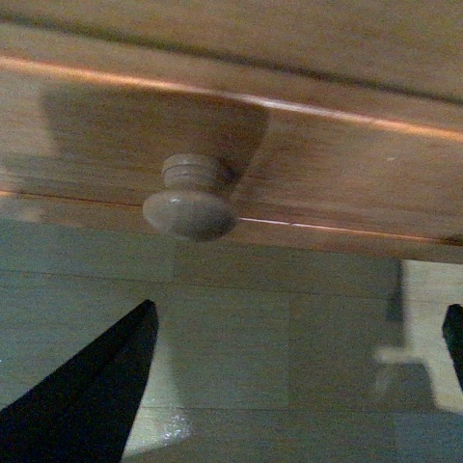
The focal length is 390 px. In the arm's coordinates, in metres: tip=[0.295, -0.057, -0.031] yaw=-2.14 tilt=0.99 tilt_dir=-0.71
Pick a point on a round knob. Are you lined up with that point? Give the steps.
Round knob: pixel (191, 198)
Spot straight below the gripper: (200, 390)
Offset right in the image ≈ -0.031 m
Offset up in the image ≈ 0.021 m
Image right, in the arm's axes = (cos(yaw), sin(yaw)) = (cos(-2.14), sin(-2.14)) = (-0.539, -0.842)
Image up, in the arm's axes = (-sin(yaw), cos(yaw)) = (0.842, -0.539)
Move = offset right · image right + offset up · image up = -0.031 · (-0.539, -0.842) + 0.021 · (0.842, -0.539) = (0.034, 0.015) m
Goal = tip + move = (0.295, -0.057) + (0.034, 0.015) = (0.329, -0.042) m
Distance to move = √(0.034² + 0.015²) = 0.037 m
Lined up (within 0.02 m)? 0.037 ≥ 0.02, so no
